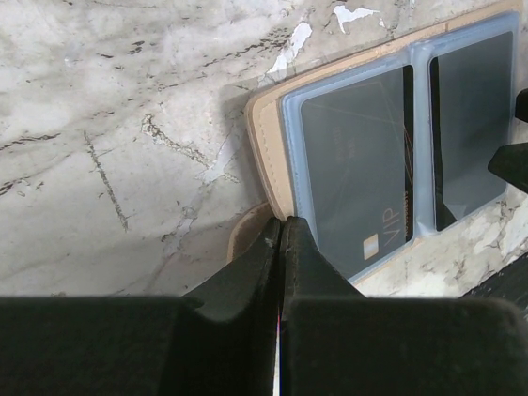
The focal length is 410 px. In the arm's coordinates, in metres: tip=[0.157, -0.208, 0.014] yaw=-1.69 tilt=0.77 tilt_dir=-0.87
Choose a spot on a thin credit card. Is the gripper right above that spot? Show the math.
Thin credit card: at (357, 119)
Going straight down, the gripper lands at: (274, 219)
Offset right in the image ~ 0.034 m
Offset up in the image ~ 0.036 m
Image right, in the arm's axes = (cos(yaw), sin(yaw)) = (cos(-1.69), sin(-1.69)) = (-0.119, -0.993)
Image up, in the arm's axes = (-sin(yaw), cos(yaw)) = (0.993, -0.119)
Move = offset right * image right + offset up * image up = 0.034 * (-0.119, -0.993) + 0.036 * (0.993, -0.119) = (0.032, -0.038) m
Target = tip + move = (0.157, -0.208) + (0.032, -0.038) = (0.189, -0.246) m
Distance to move = sqrt(0.032**2 + (-0.038)**2) = 0.050 m
Lined up (within 0.02 m)? 0.050 >= 0.02, so no
